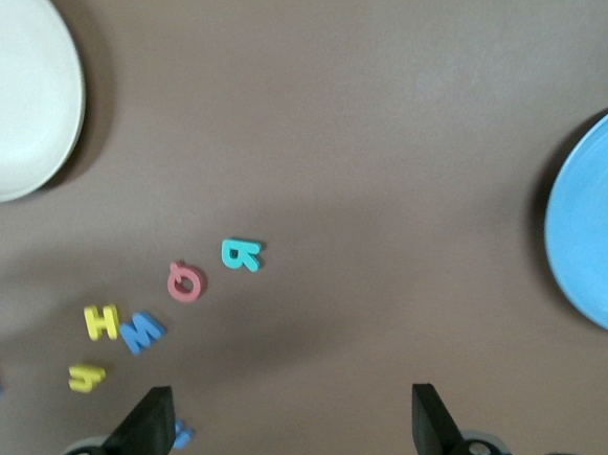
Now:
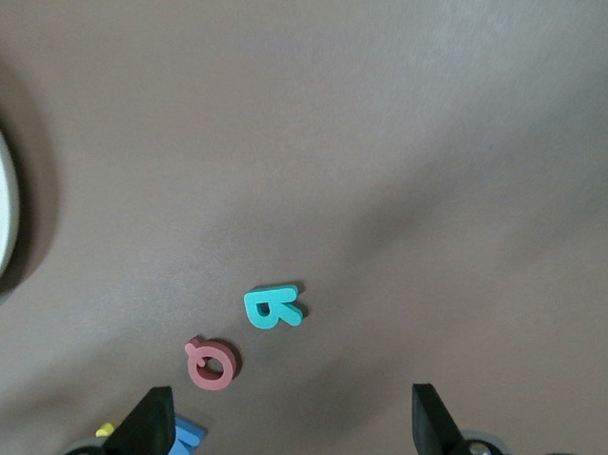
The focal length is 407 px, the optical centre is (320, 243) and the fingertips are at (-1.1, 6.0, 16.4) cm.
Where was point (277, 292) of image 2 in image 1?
[246, 245]
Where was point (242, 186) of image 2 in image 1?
[243, 166]
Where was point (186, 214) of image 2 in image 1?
[198, 174]
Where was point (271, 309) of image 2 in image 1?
[239, 255]
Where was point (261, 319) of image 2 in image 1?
[230, 260]
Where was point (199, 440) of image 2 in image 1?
[160, 335]
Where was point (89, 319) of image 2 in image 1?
[104, 226]
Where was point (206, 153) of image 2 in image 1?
[225, 136]
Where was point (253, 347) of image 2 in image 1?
[218, 279]
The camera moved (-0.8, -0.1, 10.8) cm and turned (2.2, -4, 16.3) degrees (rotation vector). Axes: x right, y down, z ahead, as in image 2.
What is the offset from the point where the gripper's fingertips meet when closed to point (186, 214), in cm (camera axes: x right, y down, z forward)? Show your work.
Match in image 1: (198, 174)
Lens distortion: small
With the camera's turn undone = (198, 174) rotated by (-2.2, 4, -16.3) degrees = (217, 223)
Parallax in x = 217 − 186 = 31 px
Pixels from centre = 217 − 320 = -103 px
Depth = (focal length × move right − pixels from centre × move ahead) / parallax = (407 × (-0.8) − (-103) × 10.8) / 31 = (-325.6 − (-1112.4)) / 31 = 786.8 / 31 = 25.4 cm
Right of the camera = (x − centre x) × depth / focal length = (186 − 320) × 25.4 / 407 = -8.4 cm
Down from the camera = (y − centre y) × depth / focal length = (214 − 243) × 25.4 / 407 = -1.8 cm
Offset = (right, down, depth) − fingertips = (-8.4, -1.8, 25.4) − (-1.1, 6.0, 16.4) = (-7.3, -7.8, 9.0) cm
Would the fingertips close on that exact spot? no
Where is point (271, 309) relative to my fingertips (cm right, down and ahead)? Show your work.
Match in image 1: (239, 255)
Lens distortion: small
With the camera's turn undone = (239, 255) rotated by (-2.2, 4, -16.3) degrees = (276, 288)
Parallax in y = 288 − 309 = -21 px
Pixels from centre = 288 − 243 = 45 px
Depth = (focal length × move down − pixels from centre × move ahead) / parallax = (407 × (-0.1) − 45 × 10.8) / (-21) = (-40.7 − 486) / (-21) = -526.7 / (-21) = 25.1 cm
Right of the camera = (x − centre x) × depth / focal length = (271 − 320) × 25.1 / 407 = -3.0 cm
Down from the camera = (y − centre y) × depth / focal length = (309 − 243) × 25.1 / 407 = 4.1 cm
Offset = (right, down, depth) − fingertips = (-3.0, 4.1, 25.1) − (-1.1, 6.0, 16.4) = (-1.9, -1.9, 8.7) cm
Would the fingertips close on that exact spot? no
